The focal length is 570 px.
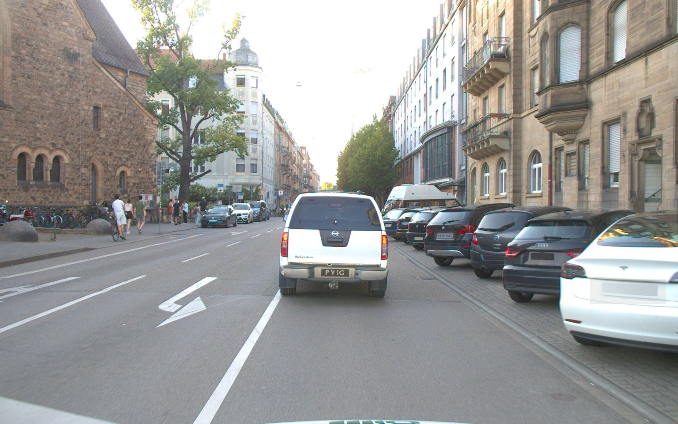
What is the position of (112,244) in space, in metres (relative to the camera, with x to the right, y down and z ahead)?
(-8.95, 1.32, 22.03)

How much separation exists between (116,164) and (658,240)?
36.0m

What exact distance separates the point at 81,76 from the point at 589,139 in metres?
27.5

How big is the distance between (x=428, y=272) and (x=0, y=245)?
570 inches

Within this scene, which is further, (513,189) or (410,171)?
(410,171)

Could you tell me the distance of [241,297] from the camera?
9.71 meters

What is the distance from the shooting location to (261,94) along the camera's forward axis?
76.5m

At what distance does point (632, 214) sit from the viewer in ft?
21.5

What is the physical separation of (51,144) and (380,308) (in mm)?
28273

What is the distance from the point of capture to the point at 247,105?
7424 cm

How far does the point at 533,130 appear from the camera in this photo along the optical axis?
26211mm

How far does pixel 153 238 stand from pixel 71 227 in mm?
7347

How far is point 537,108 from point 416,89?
1602 inches

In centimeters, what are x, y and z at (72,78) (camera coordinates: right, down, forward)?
(-1544, -706, 3241)

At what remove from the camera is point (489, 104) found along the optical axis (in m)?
32.3

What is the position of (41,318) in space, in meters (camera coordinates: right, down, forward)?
(-3.97, 1.38, 7.48)

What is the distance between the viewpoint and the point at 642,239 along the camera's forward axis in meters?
5.69

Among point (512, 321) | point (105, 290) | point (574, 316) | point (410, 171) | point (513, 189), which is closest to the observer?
point (574, 316)

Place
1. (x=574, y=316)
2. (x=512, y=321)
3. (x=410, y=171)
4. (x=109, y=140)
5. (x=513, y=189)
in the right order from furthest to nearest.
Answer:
(x=410, y=171), (x=109, y=140), (x=513, y=189), (x=512, y=321), (x=574, y=316)

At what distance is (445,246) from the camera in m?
14.3

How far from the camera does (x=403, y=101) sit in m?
78.2

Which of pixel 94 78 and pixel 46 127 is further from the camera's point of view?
pixel 94 78

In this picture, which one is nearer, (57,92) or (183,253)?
(183,253)
